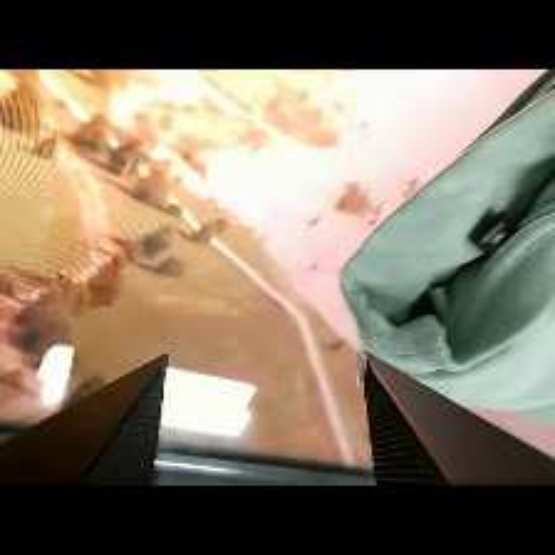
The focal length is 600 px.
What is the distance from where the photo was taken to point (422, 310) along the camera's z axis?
0.32m

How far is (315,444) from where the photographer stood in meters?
0.36

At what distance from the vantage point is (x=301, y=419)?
0.35 m

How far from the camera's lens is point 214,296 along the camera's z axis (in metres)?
0.28

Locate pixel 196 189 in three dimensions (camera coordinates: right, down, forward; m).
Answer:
(-0.025, -0.040, 0.243)

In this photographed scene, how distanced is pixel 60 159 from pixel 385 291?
0.17 metres

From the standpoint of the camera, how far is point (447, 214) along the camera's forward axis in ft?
0.92

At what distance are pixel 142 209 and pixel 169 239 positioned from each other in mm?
19

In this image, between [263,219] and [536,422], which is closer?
[263,219]

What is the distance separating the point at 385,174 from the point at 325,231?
0.119ft

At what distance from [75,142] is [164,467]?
196 mm

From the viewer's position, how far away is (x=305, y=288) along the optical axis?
28.9 centimetres

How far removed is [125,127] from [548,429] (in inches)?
14.58

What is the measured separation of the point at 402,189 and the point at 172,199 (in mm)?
104

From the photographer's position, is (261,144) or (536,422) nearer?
(261,144)

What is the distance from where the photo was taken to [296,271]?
0.28 meters

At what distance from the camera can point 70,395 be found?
0.29 meters

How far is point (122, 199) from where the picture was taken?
23.7 cm

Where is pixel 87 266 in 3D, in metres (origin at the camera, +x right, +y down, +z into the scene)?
(-0.071, -0.008, 0.250)

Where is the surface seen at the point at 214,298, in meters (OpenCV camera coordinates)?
(-0.020, 0.006, 0.277)
